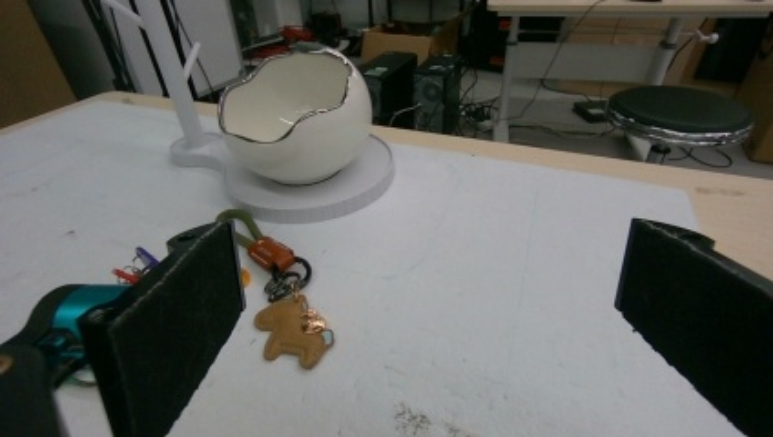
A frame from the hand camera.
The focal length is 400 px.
**Question:** Width of the white bowl please.
(1) 342 millimetres
(2) 74 millimetres
(3) 205 millimetres
(4) 123 millimetres
**Answer:** 4

**Question:** Which is closest to the camera between the tan bear charm and the white bowl?
(1) the tan bear charm
(2) the white bowl
**Answer:** 1

**Question:** Using depth, how far is the white bowl at (307, 141) from the tan bear charm at (301, 335)?
(1) 73 millimetres
(2) 298 millimetres
(3) 148 millimetres
**Answer:** 3

